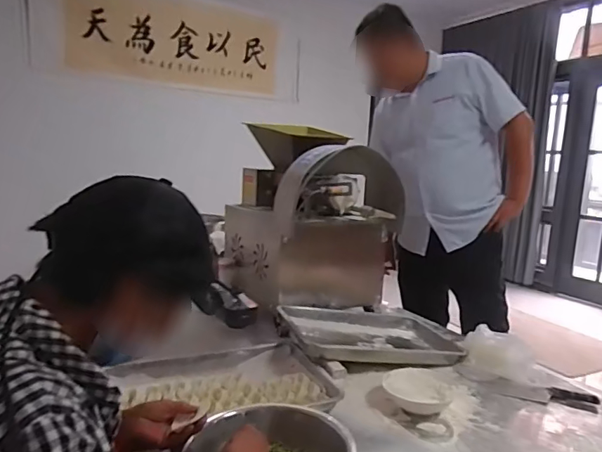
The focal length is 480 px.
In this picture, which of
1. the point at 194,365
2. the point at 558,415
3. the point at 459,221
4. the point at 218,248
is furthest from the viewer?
the point at 218,248

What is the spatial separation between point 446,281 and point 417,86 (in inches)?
30.17

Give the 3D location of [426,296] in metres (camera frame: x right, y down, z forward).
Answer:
(0.523, 0.285, 1.921)

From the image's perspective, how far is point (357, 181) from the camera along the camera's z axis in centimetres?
154.1

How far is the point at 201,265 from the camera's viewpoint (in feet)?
2.038

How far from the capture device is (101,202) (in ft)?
1.855

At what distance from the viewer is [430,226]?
1.708 m

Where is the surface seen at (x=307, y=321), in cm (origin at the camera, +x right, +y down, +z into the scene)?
(2.7, 28.3, 142.4)

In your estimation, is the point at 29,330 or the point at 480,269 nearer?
the point at 29,330

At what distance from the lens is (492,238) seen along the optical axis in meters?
1.737

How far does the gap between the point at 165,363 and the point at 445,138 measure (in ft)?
3.796

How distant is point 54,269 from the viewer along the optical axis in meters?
0.543

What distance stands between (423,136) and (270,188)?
0.574 meters

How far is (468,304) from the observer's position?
1.836m

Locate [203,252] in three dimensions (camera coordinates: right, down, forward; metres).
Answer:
(-0.120, 0.034, 0.623)

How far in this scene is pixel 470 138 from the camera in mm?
1675

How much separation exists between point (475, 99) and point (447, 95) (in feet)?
0.313

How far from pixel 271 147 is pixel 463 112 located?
68.7 centimetres

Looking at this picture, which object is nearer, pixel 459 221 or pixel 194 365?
pixel 194 365

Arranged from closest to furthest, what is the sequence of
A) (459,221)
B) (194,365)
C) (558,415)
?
(558,415) → (194,365) → (459,221)

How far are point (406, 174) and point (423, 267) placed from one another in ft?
1.353

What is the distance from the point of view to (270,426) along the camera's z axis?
2.820 ft

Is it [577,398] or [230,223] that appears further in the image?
[230,223]
